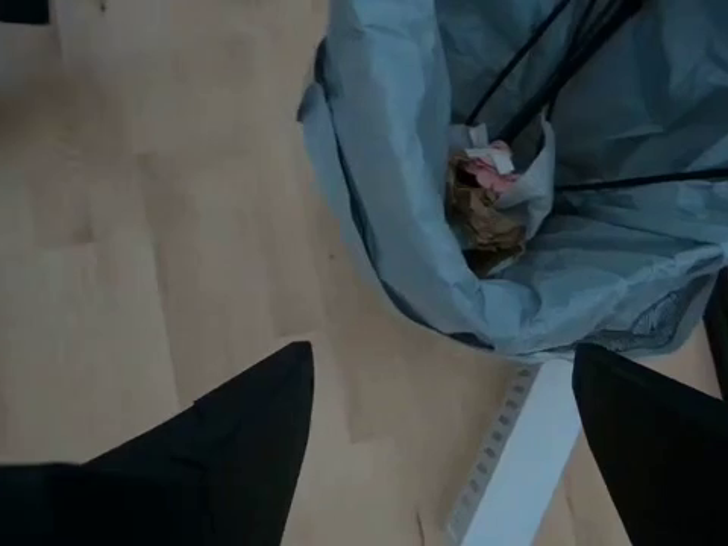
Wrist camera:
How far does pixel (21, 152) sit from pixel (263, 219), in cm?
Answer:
They're about 20 centimetres apart.
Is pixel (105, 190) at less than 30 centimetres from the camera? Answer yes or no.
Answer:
no
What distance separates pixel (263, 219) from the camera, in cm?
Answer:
Approximately 42 centimetres.
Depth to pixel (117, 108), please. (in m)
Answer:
About 0.42 metres from the camera.
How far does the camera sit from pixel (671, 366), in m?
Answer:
Somewhere near 0.43 metres.
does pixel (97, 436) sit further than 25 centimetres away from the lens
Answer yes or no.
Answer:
yes
